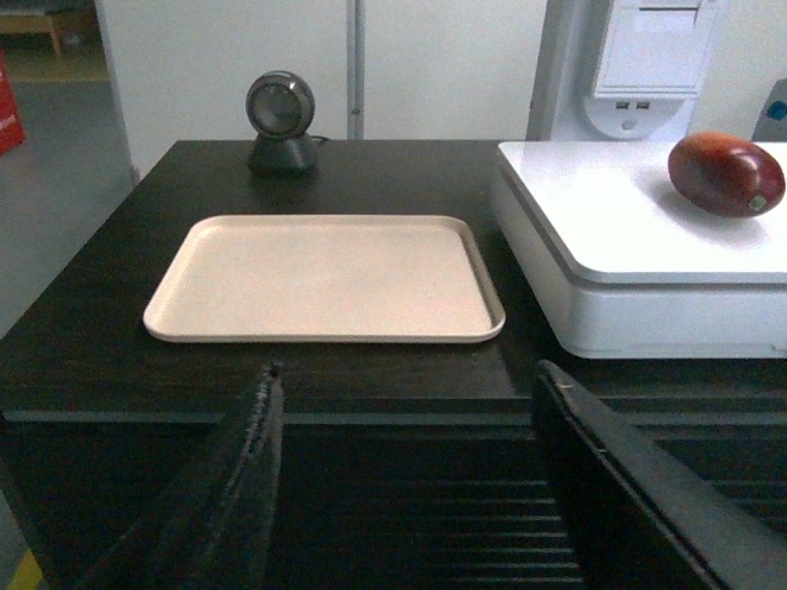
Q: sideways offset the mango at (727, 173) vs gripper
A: Right: 0.272 metres
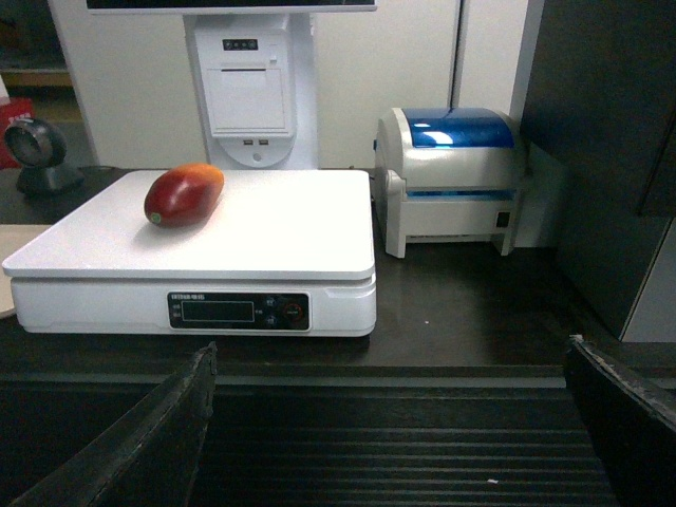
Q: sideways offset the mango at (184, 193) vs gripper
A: Left: 0.174 metres
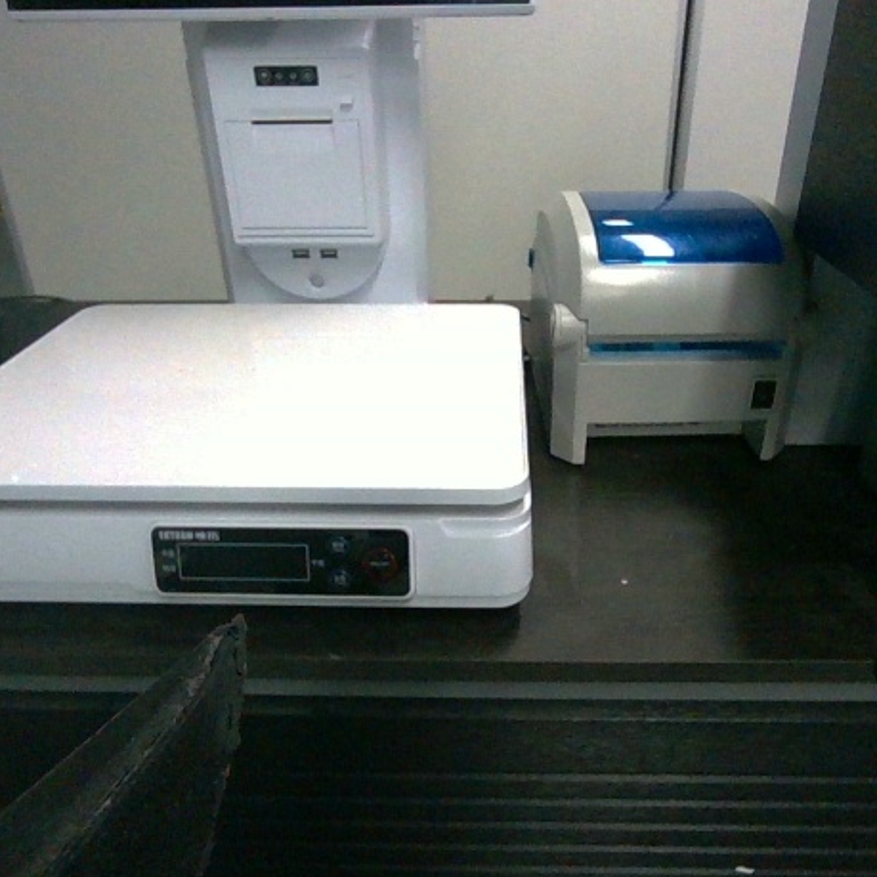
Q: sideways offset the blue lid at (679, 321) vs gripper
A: Right: 0.118 metres
